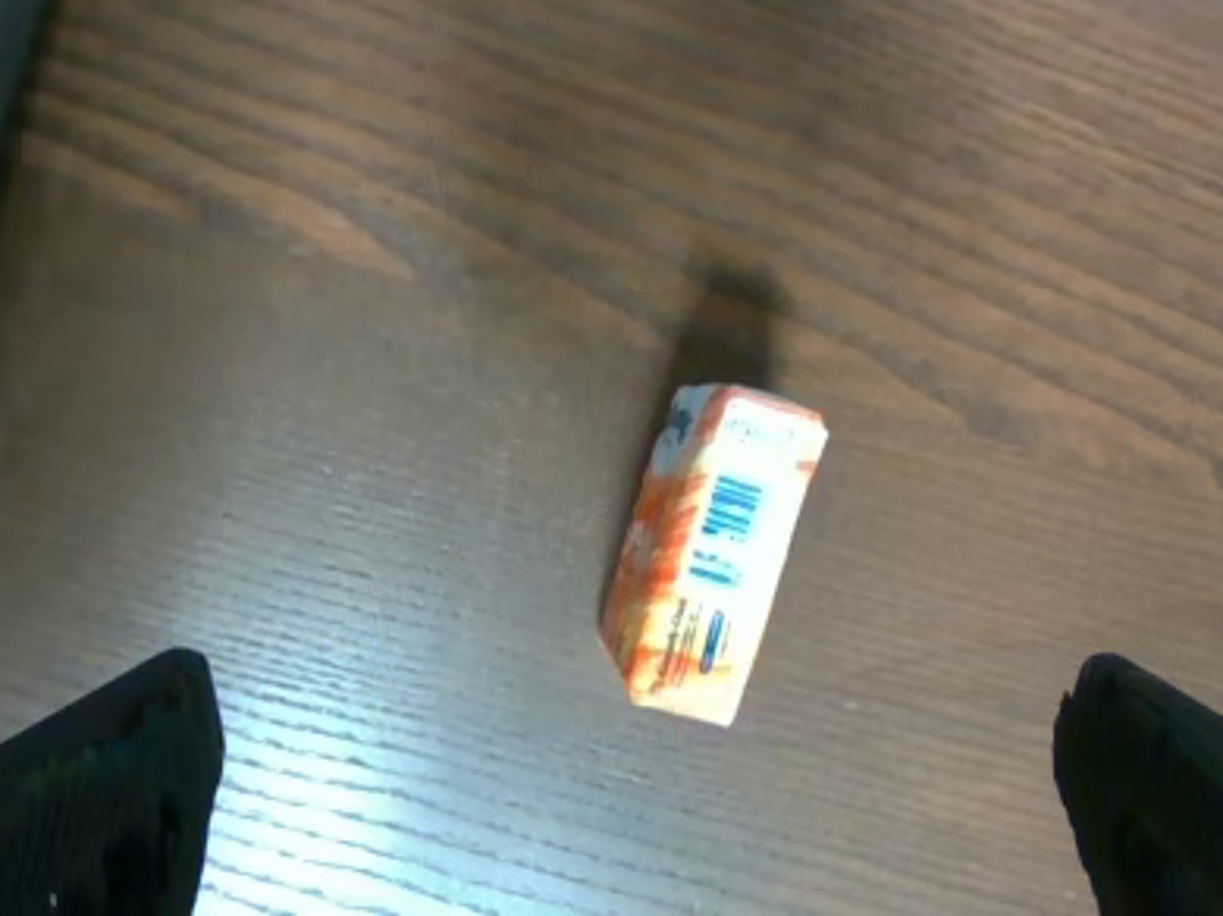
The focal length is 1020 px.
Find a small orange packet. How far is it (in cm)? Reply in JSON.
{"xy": [738, 447], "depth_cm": 23.1}
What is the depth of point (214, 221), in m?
0.269
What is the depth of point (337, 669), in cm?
26.8
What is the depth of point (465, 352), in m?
0.276
